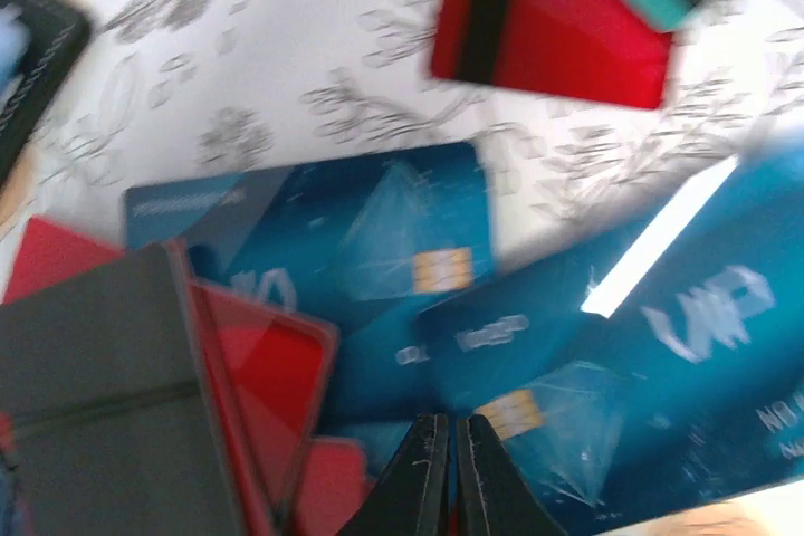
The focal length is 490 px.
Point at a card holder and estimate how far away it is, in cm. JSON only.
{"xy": [56, 22], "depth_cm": 11.9}
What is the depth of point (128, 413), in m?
0.103
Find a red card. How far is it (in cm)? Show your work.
Position in the image: (575, 49)
Edge pixels: (437, 25), (669, 59)
Span in the image = sqrt((669 - 437)^2 + (59 - 25)^2) = 234 px
Actual span ≈ 5.1 cm
Distance = focal length * actual span / span in the image = 490 * 5.1 / 234 = 10.7 cm
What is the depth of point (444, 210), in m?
0.102
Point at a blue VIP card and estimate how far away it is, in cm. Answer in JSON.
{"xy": [345, 239], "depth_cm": 10.4}
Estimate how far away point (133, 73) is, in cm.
12.2
